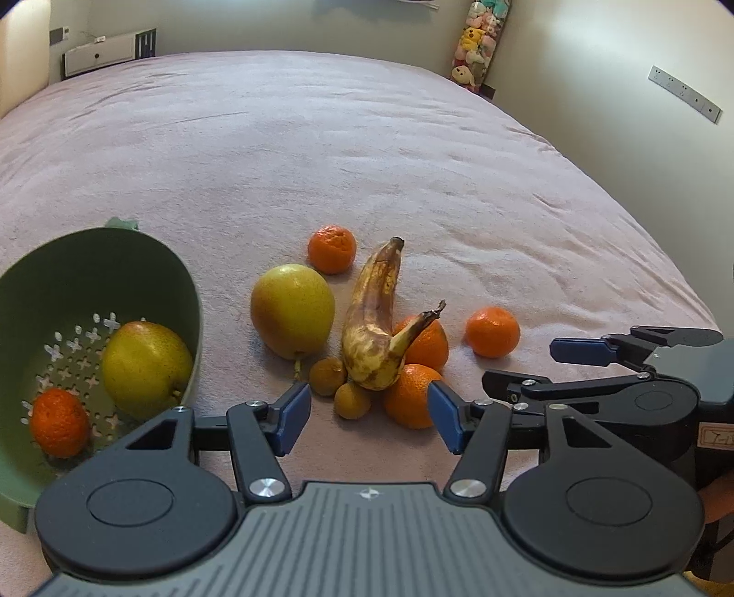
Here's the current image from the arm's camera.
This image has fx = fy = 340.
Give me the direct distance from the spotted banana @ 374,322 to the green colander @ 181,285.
roughly 13.7 centimetres
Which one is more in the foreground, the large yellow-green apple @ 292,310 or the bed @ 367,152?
the large yellow-green apple
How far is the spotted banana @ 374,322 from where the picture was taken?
roughly 25.0 centimetres
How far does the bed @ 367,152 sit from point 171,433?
roughly 51.8 centimetres
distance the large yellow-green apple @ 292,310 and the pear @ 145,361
roughly 10.3 centimetres
